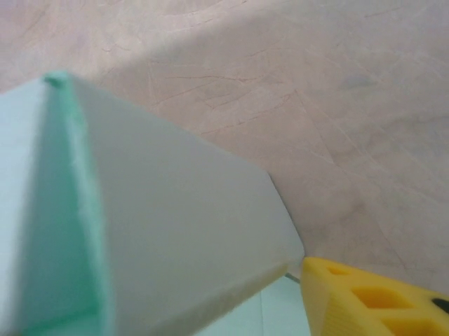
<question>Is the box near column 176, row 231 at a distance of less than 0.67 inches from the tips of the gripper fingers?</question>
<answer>no</answer>
